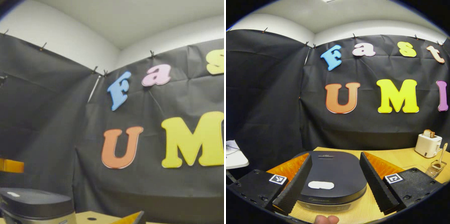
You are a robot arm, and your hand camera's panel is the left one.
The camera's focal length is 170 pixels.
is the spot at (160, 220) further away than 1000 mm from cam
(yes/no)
No
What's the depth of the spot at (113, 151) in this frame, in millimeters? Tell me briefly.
I'd say 1097 mm.
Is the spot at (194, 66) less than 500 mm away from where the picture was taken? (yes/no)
No
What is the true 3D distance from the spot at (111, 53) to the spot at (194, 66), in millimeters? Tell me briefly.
Roughly 2043 mm.
